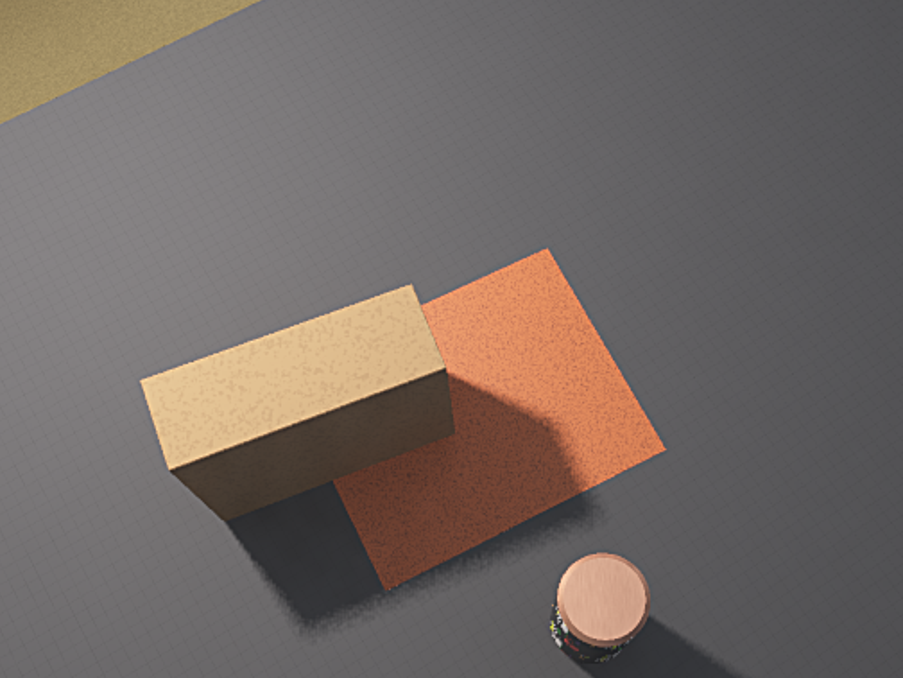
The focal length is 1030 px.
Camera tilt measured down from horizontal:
66 degrees
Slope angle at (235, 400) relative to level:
0 degrees
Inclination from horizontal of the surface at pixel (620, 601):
0 degrees
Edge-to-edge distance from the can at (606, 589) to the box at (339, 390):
0.16 m
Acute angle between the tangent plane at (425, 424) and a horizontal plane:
90 degrees
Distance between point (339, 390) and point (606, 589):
0.24 m
